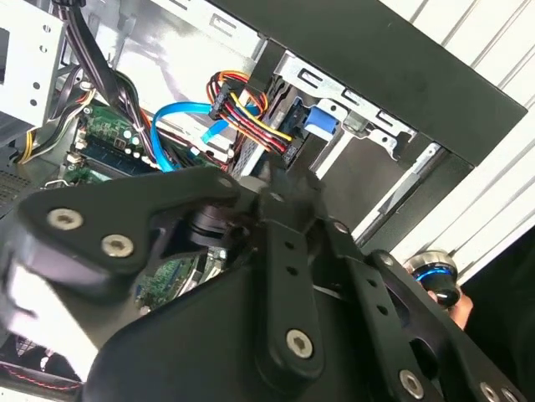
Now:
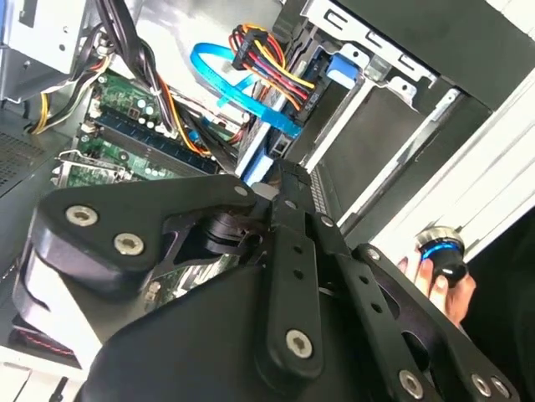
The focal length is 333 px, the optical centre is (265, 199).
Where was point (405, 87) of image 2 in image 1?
[385, 139]
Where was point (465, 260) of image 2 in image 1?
[458, 284]
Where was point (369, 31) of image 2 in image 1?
[345, 89]
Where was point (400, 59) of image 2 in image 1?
[378, 115]
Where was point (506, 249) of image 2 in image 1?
[501, 270]
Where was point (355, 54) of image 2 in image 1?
[333, 107]
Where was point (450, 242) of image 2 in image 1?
[443, 267]
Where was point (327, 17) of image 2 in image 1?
[301, 76]
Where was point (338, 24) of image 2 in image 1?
[312, 83]
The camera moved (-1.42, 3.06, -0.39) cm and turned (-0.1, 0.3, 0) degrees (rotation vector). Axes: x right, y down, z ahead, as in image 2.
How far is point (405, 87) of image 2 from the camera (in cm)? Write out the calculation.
In image 1: (385, 139)
Lens distortion: small
Corrected for the turn = (385, 139) rotated by (0.1, -0.3, 0) degrees = (383, 139)
Shift in y = 139 - 87 = 52 px
Pixels from centre = 139 - 199 = -60 px
Depth = (focal length * move down - pixels from centre * move ahead) / shift = (333 * 3.06 - (-60) * (-0.39)) / 52 = (1018.98 - 23.4) / 52 = 995.58 / 52 = 19.1 cm
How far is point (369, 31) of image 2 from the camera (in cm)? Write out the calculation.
In image 1: (345, 89)
Lens distortion: small
Corrected for the turn = (345, 89) rotated by (0.1, -0.3, 0) degrees = (343, 88)
Shift in y = 88 - 31 = 57 px
Pixels from centre = 88 - 199 = -111 px
Depth = (focal length * move down - pixels from centre * move ahead) / shift = (333 * 3.06 - (-111) * (-0.39)) / 57 = (1018.98 - 43.29) / 57 = 975.69 / 57 = 17.1 cm
